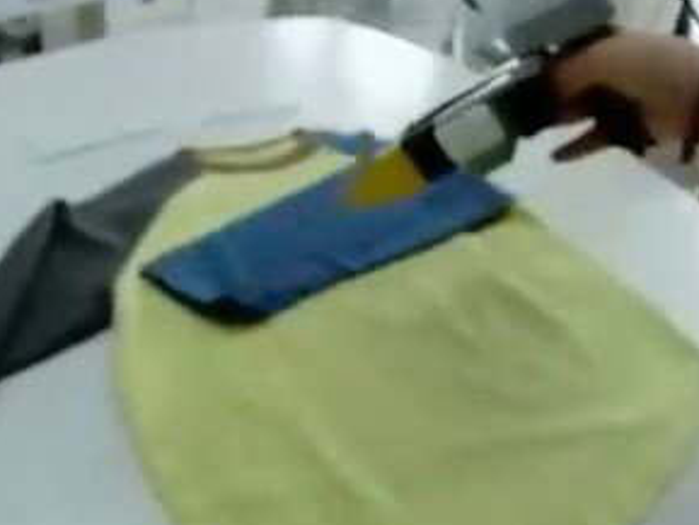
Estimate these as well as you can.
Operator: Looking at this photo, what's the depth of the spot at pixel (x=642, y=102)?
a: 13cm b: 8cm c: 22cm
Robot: c
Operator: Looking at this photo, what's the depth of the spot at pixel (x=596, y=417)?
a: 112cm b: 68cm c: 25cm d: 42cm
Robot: c
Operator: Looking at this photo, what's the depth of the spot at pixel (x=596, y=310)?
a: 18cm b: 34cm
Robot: b
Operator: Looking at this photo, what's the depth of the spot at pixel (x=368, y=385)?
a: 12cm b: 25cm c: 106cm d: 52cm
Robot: b
